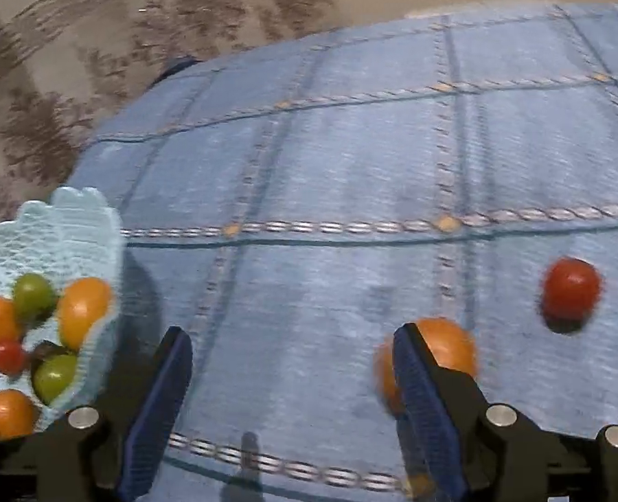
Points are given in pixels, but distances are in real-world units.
Point [484, 318] lies at a distance from point [375, 224] of about 3.2 inches.
Comparing how far point [332, 471] and point [375, 224] are from the camera, the farther is point [375, 224].
Of the two, point [265, 422] and point [334, 120], the farther is point [334, 120].
Taking depth into account, point [294, 93] and point [265, 422] are 10.5 inches apart.
Point [334, 120] and point [332, 471] are 9.2 inches apart.
The camera is separated from point [294, 93] by 13.4 inches.
Point [484, 318] lies at roughly 7.0 inches from the camera.
The z-distance from the camera to point [70, 229] is 10.7 inches.
